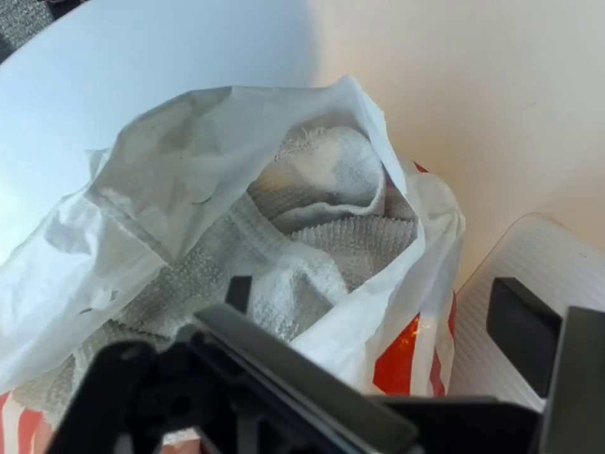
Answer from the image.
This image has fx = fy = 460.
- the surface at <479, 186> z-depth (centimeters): 41.3
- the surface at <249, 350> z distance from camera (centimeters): 10.1
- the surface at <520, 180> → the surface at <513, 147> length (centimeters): 3.1
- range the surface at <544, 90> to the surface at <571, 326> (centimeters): 33.0
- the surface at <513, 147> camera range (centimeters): 40.5
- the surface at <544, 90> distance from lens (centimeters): 39.1
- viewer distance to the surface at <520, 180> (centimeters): 41.6
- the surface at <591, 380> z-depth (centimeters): 9.5
